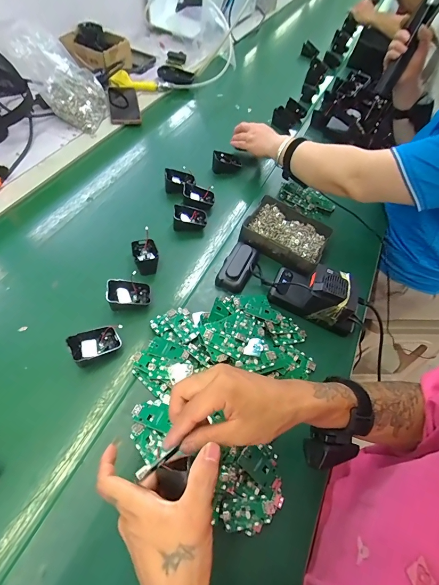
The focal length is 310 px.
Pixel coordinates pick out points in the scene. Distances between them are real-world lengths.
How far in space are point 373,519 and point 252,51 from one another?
1726 mm

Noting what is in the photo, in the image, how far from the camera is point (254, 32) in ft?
4.39

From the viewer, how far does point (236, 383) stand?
0.932 ft

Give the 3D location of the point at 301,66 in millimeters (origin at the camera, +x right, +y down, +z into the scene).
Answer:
(336, -924, 1264)

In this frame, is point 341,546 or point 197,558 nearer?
point 197,558

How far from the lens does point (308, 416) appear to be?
30.5 centimetres

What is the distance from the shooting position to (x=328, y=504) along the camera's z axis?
0.41 metres

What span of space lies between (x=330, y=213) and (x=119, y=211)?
47.1 centimetres

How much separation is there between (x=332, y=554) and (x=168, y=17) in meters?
1.57

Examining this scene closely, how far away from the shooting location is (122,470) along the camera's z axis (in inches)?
15.08

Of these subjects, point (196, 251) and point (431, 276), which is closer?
point (196, 251)

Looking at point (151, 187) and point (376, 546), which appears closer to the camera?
point (376, 546)

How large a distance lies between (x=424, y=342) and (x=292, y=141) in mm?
742

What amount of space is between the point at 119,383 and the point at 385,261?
26.32 inches

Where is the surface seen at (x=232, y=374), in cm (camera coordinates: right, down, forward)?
(1.2, 7.7, 29.1)

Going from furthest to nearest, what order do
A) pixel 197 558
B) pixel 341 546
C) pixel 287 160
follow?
1. pixel 287 160
2. pixel 341 546
3. pixel 197 558

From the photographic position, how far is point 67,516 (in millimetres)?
355

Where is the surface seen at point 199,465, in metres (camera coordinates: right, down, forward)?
(-0.017, 0.147, 0.263)

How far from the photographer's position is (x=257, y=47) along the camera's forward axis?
4.538ft

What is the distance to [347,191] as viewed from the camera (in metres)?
0.59

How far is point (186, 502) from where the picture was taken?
252mm

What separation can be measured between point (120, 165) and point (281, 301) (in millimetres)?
493

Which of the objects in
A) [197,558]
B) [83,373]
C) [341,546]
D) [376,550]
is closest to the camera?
[197,558]
